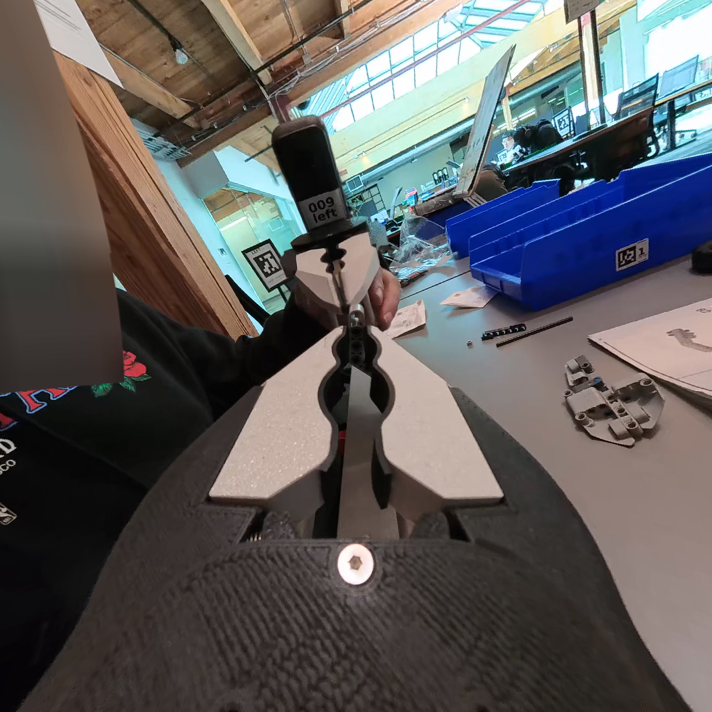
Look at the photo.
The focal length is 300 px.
point column 147, row 403 camera distance	28 centimeters
distance from camera to point column 697, row 315	29 centimeters
Distance (point column 147, row 403, point column 575, row 33)	747 centimeters
camera-to-point column 575, row 33 distance	457 centimeters
point-to-point distance point column 697, row 315–point column 625, row 42	695 centimeters
farther object (point column 141, row 699 | point column 513, row 148)	point column 513, row 148
point column 656, row 36 z distance from camera	407 centimeters
